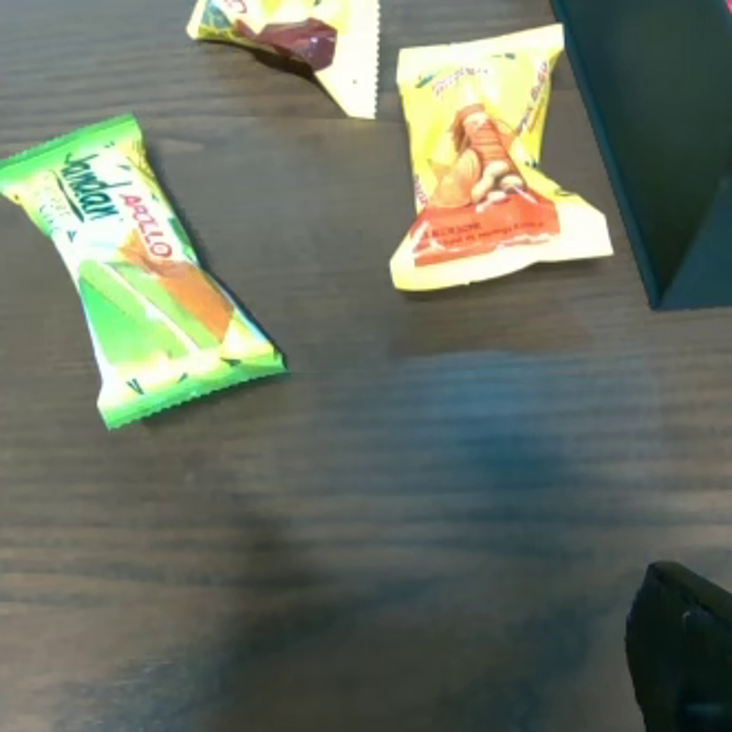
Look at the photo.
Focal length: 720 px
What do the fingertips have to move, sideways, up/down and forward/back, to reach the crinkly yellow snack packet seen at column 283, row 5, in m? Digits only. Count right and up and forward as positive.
-0.005, 0.069, 0.252
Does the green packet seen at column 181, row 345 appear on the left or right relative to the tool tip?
left
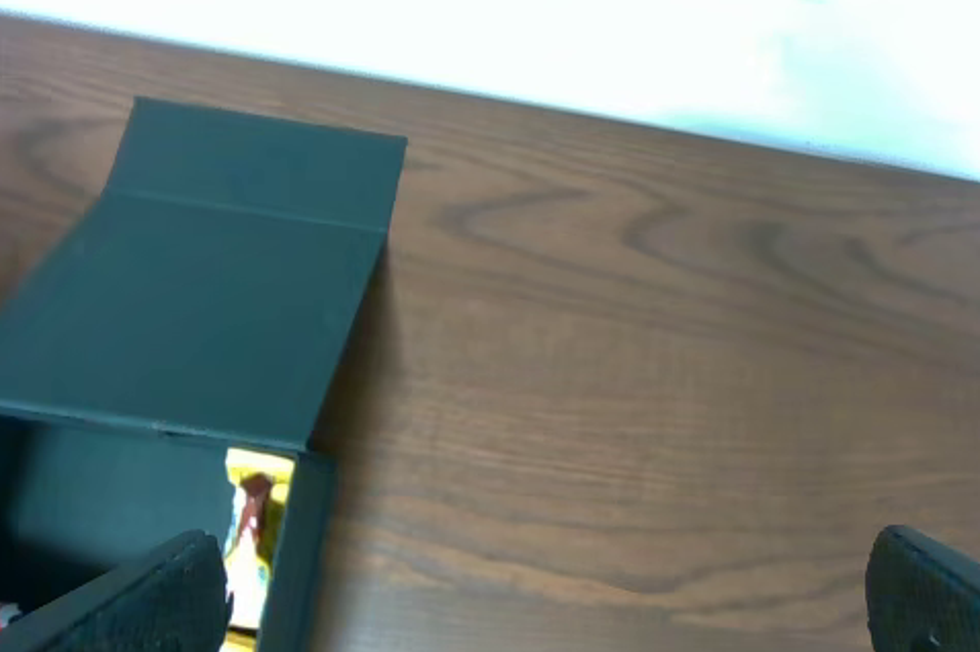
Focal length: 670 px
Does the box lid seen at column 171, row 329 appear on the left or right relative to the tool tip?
left
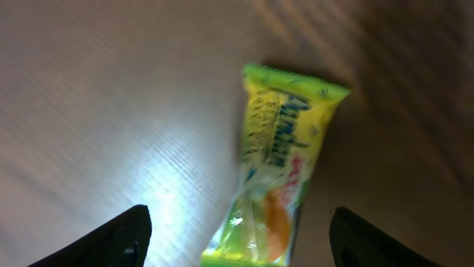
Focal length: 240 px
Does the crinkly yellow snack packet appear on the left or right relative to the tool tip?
right
